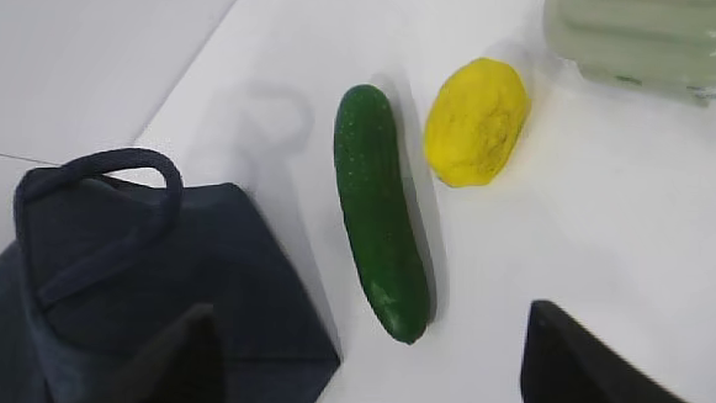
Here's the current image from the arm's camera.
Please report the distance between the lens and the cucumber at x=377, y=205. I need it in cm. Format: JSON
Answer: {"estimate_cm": 35.9}
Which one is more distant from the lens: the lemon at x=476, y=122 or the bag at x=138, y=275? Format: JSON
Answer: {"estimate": "bag"}
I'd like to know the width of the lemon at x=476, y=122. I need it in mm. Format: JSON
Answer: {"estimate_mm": 48}
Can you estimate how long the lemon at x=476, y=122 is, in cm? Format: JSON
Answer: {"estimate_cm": 6.7}
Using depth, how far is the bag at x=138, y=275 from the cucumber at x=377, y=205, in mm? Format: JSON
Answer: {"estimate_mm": 146}
